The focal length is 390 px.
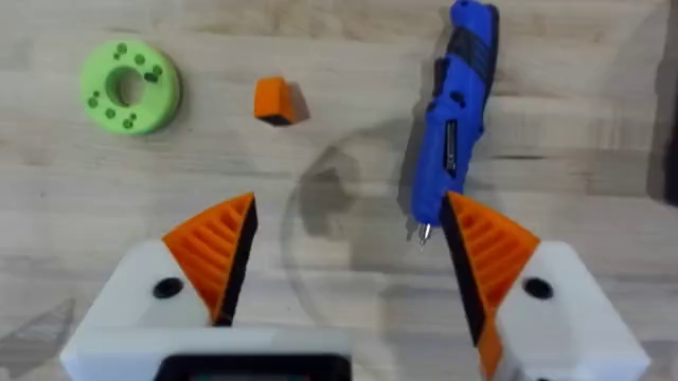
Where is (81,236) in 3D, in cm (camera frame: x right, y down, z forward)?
(-26.7, 5.3, 39.4)

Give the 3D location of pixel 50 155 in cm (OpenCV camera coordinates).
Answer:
(-29.4, -3.0, 38.9)

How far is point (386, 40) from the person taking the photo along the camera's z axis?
377mm

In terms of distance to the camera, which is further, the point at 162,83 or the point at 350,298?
the point at 350,298

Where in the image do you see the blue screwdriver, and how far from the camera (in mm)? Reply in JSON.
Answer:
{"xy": [456, 106], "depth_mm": 340}

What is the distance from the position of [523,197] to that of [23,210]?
503 mm

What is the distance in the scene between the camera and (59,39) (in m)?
0.381

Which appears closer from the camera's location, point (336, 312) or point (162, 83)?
point (162, 83)

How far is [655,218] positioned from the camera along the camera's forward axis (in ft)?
1.259

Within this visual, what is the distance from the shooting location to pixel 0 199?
392 mm

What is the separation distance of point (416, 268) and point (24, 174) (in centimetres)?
40.6

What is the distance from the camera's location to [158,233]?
1.293 ft

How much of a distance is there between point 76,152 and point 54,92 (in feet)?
0.207

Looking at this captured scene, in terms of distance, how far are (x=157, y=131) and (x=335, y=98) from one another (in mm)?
180

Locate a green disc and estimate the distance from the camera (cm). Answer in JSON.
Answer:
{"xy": [130, 86], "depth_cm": 38.0}

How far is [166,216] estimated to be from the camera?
39.2 centimetres

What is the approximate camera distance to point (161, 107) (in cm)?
36.3

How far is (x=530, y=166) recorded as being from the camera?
0.383 meters
